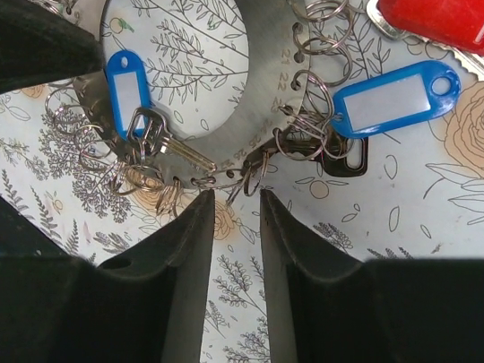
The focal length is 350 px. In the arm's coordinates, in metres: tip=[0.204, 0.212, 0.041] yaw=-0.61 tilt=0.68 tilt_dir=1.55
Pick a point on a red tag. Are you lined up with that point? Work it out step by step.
Red tag: at (447, 6)
Going straight down, the gripper lands at: (259, 174)
Error right in the image ≈ 0.069 m
Error up in the image ≈ 0.075 m
Image right, in the arm's axes = (cos(yaw), sin(yaw)) = (cos(-0.61), sin(-0.61)) = (0.820, -0.573)
Image up, in the arm's axes = (-sin(yaw), cos(yaw)) = (0.573, 0.820)
Move = error right × image right + error up × image up = 0.069 × (0.820, -0.573) + 0.075 × (0.573, 0.820) = (0.100, 0.022) m
Target = tip + move = (0.204, 0.212) + (0.100, 0.022) = (0.304, 0.234) m
Distance to move = √(0.100² + 0.022²) = 0.102 m
Lined up (within 0.02 m)? 0.102 ≥ 0.02, so no
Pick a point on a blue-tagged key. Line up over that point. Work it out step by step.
Blue-tagged key: at (417, 93)
Going straight down, the gripper lands at: (259, 174)
Error right in the image ≈ 0.064 m
Error up in the image ≈ 0.045 m
Image right, in the arm's axes = (cos(yaw), sin(yaw)) = (cos(-0.61), sin(-0.61)) = (0.820, -0.573)
Image up, in the arm's axes = (-sin(yaw), cos(yaw)) = (0.573, 0.820)
Move = error right × image right + error up × image up = 0.064 × (0.820, -0.573) + 0.045 × (0.573, 0.820) = (0.078, 0.000) m
Target = tip + move = (0.204, 0.212) + (0.078, 0.000) = (0.282, 0.212) m
Distance to move = √(0.078² + 0.000²) = 0.078 m
Lined up already (within 0.02 m)? 0.078 ≥ 0.02, so no
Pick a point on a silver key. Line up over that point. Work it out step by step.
Silver key: at (481, 66)
Going straight down, the gripper lands at: (259, 174)
Error right in the image ≈ 0.084 m
Error up in the image ≈ 0.055 m
Image right, in the arm's axes = (cos(yaw), sin(yaw)) = (cos(-0.61), sin(-0.61)) = (0.820, -0.573)
Image up, in the arm's axes = (-sin(yaw), cos(yaw)) = (0.573, 0.820)
Move = error right × image right + error up × image up = 0.084 × (0.820, -0.573) + 0.055 × (0.573, 0.820) = (0.100, -0.003) m
Target = tip + move = (0.204, 0.212) + (0.100, -0.003) = (0.304, 0.209) m
Distance to move = √(0.100² + (-0.003)²) = 0.100 m
Lined up already (within 0.02 m)? 0.100 ≥ 0.02, so no
